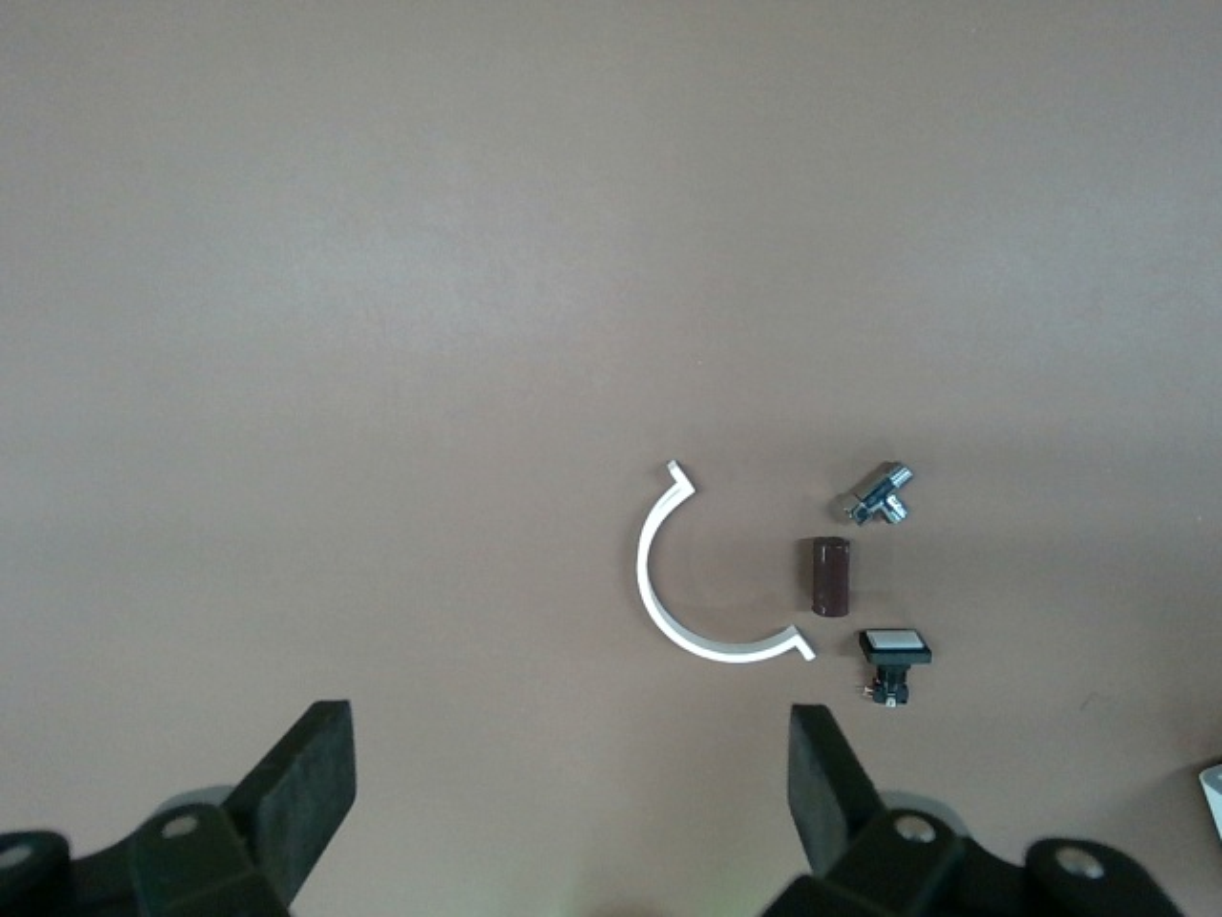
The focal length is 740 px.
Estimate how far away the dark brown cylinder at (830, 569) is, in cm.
59.9
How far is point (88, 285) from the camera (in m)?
0.613
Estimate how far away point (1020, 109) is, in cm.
55.6
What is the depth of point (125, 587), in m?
0.655
